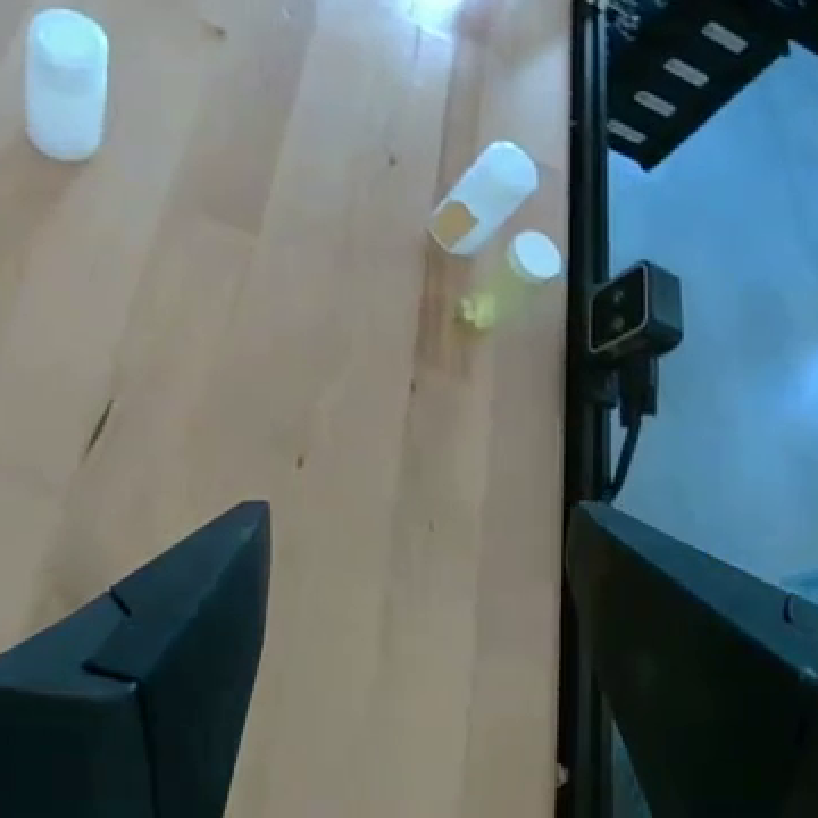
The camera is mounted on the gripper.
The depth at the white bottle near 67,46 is 0.298 metres.
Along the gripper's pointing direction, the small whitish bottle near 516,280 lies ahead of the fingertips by 0.266 metres.
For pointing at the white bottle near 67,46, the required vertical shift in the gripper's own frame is up.
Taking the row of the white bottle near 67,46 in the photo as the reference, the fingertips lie below it.
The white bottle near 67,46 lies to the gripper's left.
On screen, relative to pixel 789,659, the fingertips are higher.
